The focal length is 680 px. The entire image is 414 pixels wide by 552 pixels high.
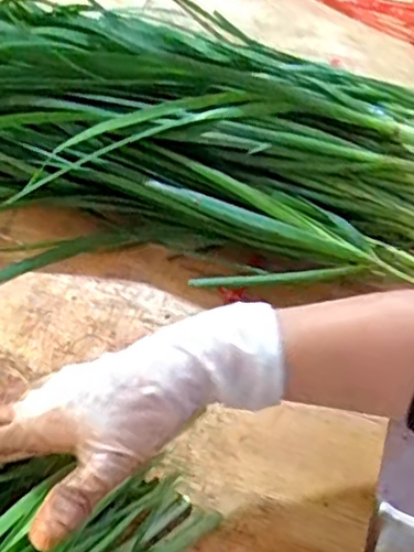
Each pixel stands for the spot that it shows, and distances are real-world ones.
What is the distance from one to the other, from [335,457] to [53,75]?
14.05 inches

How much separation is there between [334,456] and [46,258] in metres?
0.25

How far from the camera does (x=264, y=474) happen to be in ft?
1.36

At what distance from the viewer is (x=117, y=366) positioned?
1.130 feet

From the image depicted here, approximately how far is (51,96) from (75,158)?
0.197 ft

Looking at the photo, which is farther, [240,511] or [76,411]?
[240,511]

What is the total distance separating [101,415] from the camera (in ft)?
1.06

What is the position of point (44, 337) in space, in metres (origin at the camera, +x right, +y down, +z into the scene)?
(-0.112, 0.043, 0.469)

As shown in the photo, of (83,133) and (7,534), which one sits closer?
(7,534)

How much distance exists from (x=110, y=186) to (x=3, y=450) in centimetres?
23.1

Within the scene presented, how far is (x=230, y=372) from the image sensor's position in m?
0.33

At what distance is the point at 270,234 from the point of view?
18.92 inches

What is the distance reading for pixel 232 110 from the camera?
1.643ft

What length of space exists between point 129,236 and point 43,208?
7.0 centimetres

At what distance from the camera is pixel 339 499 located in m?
0.41

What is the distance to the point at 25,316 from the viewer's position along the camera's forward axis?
1.574 feet

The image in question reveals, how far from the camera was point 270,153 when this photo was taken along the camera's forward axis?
1.632ft

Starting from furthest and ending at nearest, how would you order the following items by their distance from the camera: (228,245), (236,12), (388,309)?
(236,12) > (228,245) > (388,309)

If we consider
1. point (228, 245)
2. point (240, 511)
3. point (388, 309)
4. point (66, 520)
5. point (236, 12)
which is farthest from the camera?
point (236, 12)

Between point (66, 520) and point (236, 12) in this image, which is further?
point (236, 12)

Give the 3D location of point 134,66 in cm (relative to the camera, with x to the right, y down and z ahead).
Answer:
(-5.4, -15.4, 53.2)

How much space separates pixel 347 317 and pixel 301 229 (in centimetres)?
13.8

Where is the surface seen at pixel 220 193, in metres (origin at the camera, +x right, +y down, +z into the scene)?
(0.010, -0.057, 0.493)
